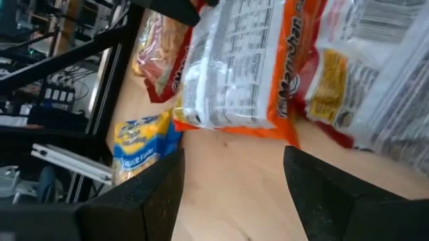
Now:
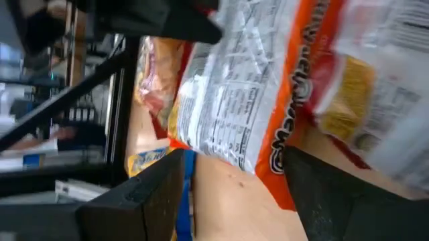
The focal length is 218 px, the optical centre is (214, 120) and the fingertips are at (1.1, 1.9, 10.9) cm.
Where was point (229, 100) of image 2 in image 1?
[235, 67]
